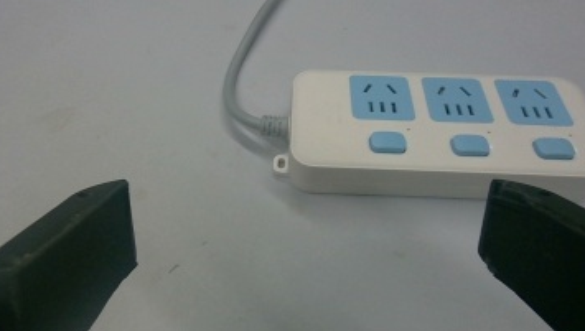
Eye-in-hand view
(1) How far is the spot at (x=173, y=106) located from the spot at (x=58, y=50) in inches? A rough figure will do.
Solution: roughly 5 inches
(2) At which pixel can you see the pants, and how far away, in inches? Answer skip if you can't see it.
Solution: skip
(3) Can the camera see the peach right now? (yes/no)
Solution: no
